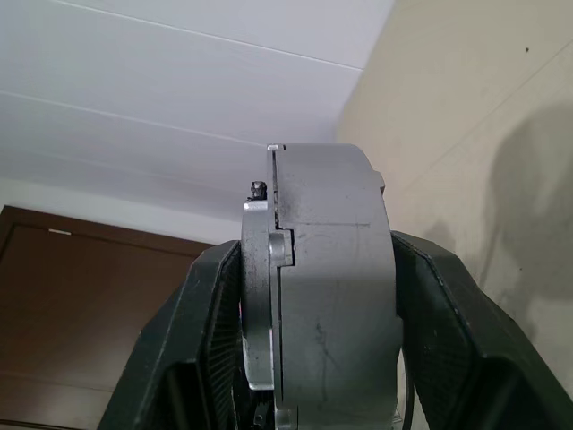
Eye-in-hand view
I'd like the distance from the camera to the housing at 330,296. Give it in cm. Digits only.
7.7

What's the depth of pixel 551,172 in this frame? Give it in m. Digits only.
0.204

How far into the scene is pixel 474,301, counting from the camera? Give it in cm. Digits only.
6.3

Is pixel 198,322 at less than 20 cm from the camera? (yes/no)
Yes

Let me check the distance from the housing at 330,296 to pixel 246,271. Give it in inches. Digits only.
0.8

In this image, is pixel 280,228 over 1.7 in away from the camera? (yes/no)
Yes

